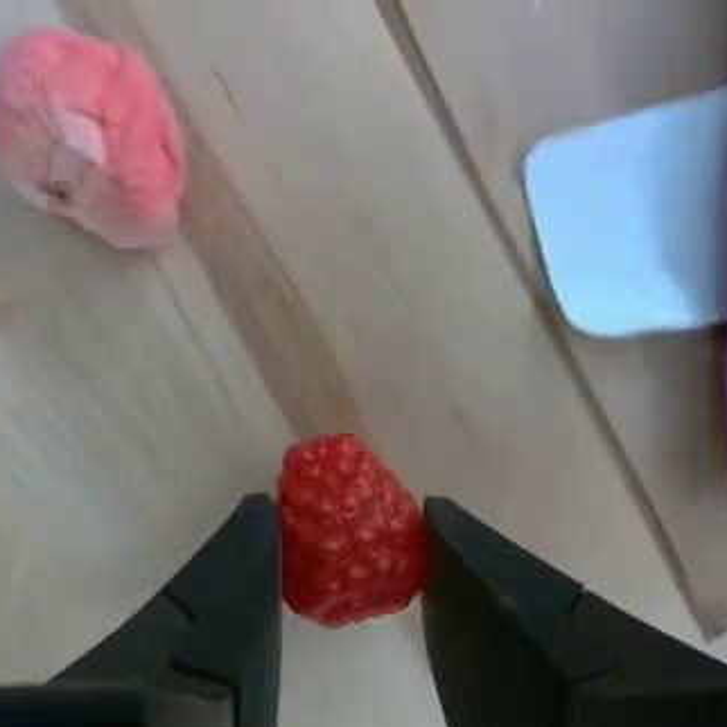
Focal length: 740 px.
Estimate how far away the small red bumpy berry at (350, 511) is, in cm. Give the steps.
True size ~ 2.7 cm
Endpoints: (346, 434), (356, 621)
Size in the image = sqrt((356 - 346)**2 + (621 - 434)**2) = 187 px
Distance from the camera = focal length * true size / size in the image = 740 * 2.7 / 187 = 10.7 cm
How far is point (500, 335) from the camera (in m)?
0.117
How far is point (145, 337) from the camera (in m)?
0.118
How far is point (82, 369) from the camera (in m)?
0.118
